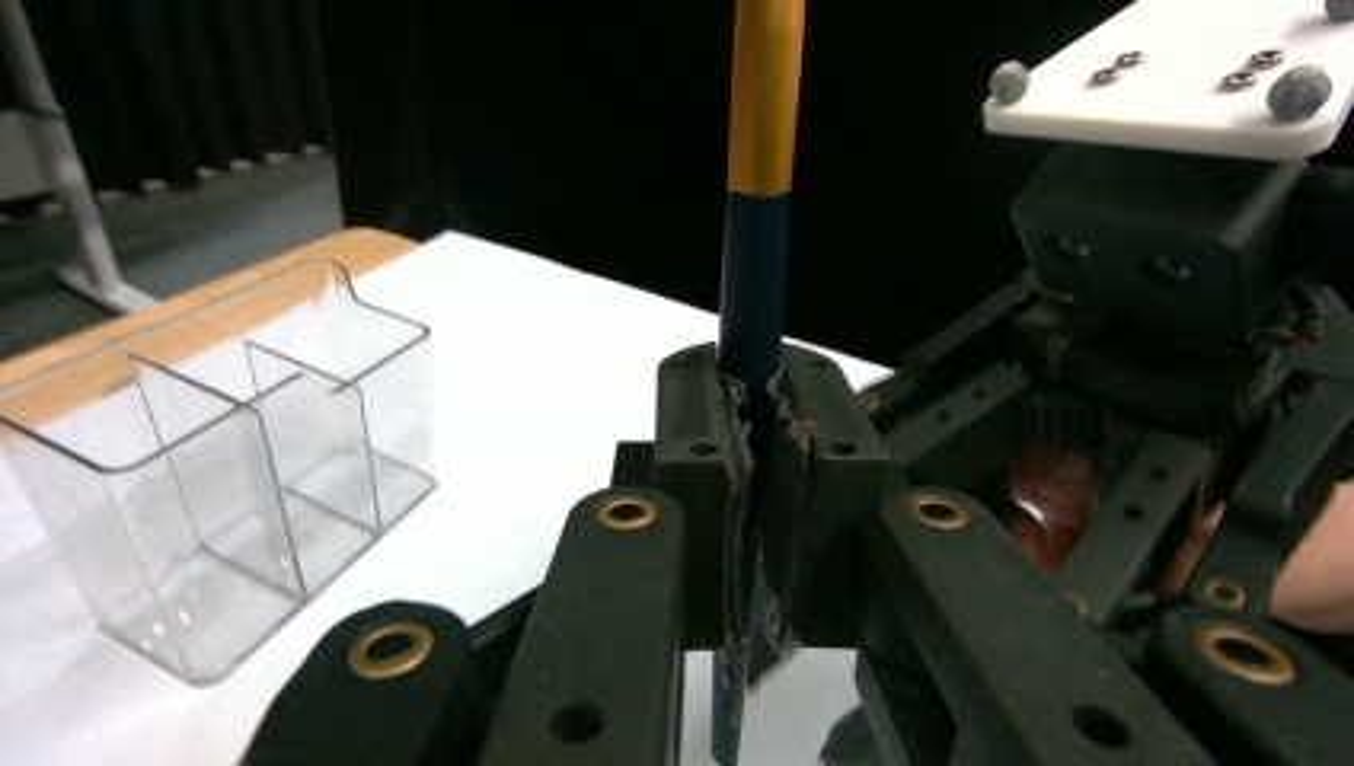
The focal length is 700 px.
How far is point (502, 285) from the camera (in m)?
0.512
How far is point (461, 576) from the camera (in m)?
0.296
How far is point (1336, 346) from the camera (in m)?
0.135
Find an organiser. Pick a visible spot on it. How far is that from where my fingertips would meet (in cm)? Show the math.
Where the fingertips would meet: pixel (736, 429), depth ≈ 11.4 cm
Organiser: pixel (218, 448), depth ≈ 20.9 cm
Ahead = object depth - fingertip depth = 20.9 - 11.4 = 9.5 cm
Right of the fingertips ≈ -14.9 cm
Down from the fingertips ≈ 1.2 cm
Straight-line distance = √(ahead² + right² + down²) = √(9.5² + (-14.9)² + 1.2²) = 17.7 cm
